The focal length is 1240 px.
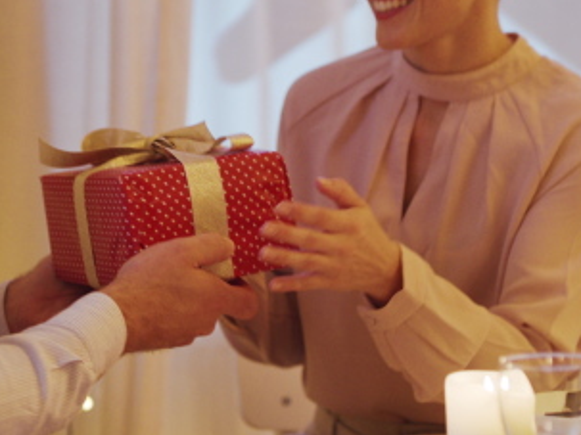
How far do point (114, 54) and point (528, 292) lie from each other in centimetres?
130

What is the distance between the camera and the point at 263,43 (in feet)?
9.59

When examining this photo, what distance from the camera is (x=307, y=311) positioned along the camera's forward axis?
211cm

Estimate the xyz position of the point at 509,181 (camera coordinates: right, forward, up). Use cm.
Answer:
(34, 199, 6)

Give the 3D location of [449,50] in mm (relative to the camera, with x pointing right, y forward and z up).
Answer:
(262, 2087, 276)

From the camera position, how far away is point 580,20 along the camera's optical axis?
3146mm

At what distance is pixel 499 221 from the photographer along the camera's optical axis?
199cm

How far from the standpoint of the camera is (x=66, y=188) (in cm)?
163

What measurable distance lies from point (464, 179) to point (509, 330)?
1.07 feet

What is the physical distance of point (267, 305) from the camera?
2.14 m

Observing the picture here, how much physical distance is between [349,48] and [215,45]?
0.33 meters

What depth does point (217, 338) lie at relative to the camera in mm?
2933

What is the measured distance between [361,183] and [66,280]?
23.7 inches

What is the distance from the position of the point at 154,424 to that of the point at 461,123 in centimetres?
116

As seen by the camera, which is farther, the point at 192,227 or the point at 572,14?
the point at 572,14

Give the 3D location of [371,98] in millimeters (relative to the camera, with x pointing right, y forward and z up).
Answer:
(140, 2192, 208)

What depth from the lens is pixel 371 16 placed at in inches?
118

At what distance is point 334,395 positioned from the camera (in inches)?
81.8

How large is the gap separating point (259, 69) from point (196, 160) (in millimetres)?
1407

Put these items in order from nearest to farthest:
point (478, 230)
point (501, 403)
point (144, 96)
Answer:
point (501, 403)
point (478, 230)
point (144, 96)

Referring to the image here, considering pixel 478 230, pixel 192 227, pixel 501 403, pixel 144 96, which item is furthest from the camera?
pixel 144 96

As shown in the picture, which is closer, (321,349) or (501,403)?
(501,403)

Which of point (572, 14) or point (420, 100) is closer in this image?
point (420, 100)
